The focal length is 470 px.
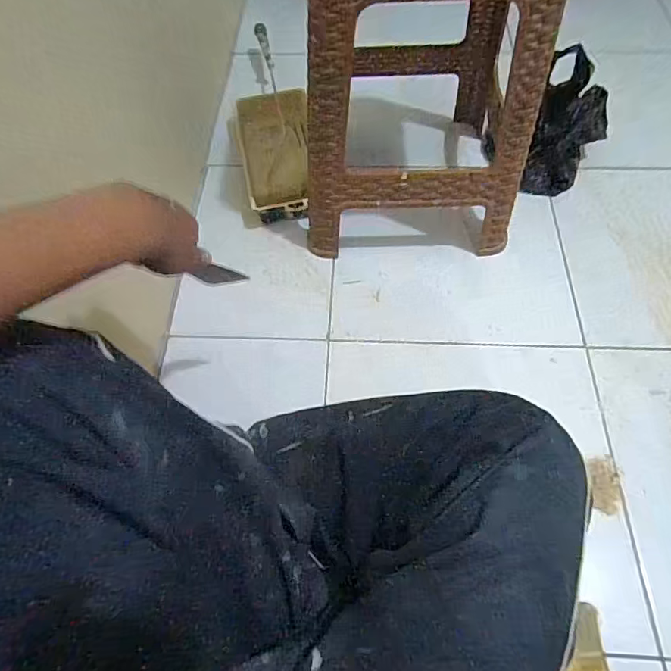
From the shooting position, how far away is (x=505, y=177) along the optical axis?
703 mm

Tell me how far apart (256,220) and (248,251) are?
0.188 feet

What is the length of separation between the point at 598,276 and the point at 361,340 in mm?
421

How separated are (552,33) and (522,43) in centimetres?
3.4

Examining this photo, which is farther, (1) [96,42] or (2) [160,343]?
(1) [96,42]

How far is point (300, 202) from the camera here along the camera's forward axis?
0.829 metres

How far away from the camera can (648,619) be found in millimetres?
566

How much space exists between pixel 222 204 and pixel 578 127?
0.676 m

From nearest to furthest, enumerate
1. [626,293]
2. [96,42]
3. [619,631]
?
[619,631]
[626,293]
[96,42]

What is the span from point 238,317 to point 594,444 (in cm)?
57.4

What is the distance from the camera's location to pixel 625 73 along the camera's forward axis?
1.367 meters

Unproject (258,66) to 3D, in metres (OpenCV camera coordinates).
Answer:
(-0.182, -0.636, 1.117)

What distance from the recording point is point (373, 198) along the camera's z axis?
2.397 ft

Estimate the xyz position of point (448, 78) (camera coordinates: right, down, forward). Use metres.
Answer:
(0.228, -0.518, 0.951)

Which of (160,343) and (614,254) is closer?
(160,343)

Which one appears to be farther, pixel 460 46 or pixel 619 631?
pixel 460 46

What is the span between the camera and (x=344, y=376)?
73.0 cm

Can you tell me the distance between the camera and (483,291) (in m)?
0.799

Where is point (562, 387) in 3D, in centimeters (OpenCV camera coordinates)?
(33.7, 7.7, 70.1)

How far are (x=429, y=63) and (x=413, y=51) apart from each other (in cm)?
3.8

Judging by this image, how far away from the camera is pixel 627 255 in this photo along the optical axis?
80.7 cm

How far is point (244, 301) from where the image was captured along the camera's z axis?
31.79 inches

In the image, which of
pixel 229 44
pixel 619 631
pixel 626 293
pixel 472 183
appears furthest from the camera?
pixel 229 44
